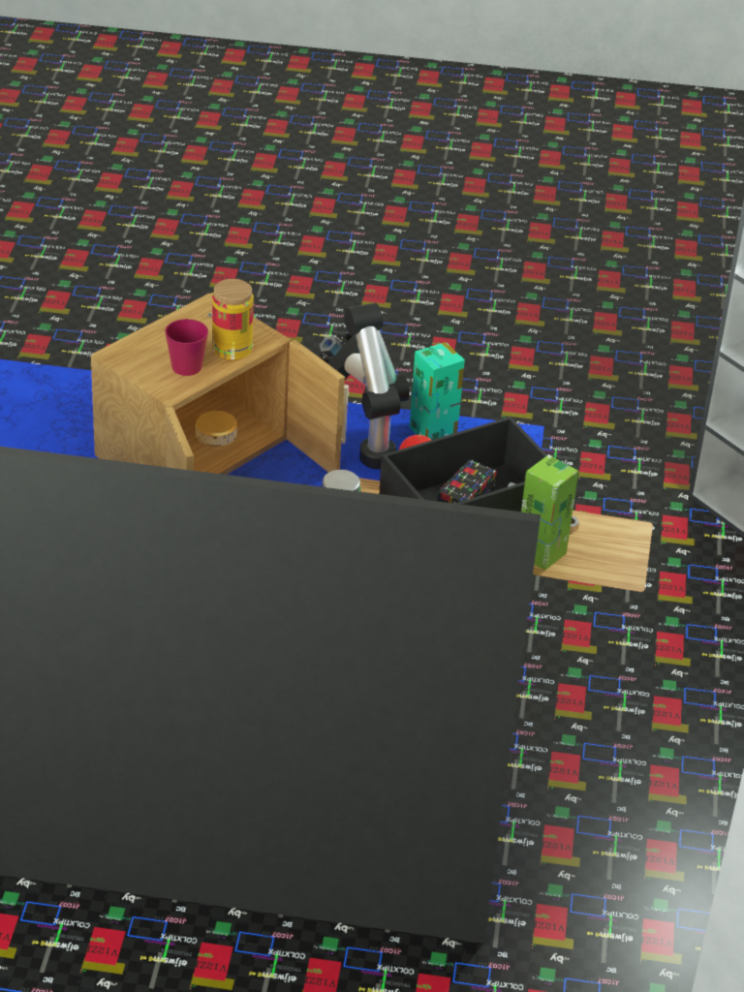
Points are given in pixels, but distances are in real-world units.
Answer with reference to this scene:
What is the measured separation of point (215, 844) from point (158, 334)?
40.00 inches

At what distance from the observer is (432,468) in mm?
4300

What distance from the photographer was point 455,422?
174.98 inches

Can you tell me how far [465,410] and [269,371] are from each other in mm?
1344

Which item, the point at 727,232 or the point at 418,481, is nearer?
the point at 418,481

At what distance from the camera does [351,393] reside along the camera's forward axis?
5.65 m

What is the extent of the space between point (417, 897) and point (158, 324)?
1.25 meters

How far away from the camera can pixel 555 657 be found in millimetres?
4904

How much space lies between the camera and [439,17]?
23.031 feet

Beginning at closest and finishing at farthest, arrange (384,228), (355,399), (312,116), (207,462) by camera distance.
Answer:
(207,462), (355,399), (384,228), (312,116)

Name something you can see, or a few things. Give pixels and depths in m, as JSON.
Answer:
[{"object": "box", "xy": [552, 505], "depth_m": 4.051}]

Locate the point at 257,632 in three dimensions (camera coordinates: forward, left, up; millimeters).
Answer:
(3803, 205, -243)

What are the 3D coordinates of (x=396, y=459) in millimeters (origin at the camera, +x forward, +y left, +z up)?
(4233, -49, 72)

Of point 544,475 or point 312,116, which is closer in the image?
point 544,475

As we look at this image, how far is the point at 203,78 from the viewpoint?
272.91 inches

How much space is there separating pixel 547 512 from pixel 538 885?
0.83 meters

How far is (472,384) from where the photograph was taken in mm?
5710

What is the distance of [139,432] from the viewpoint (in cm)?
420.0
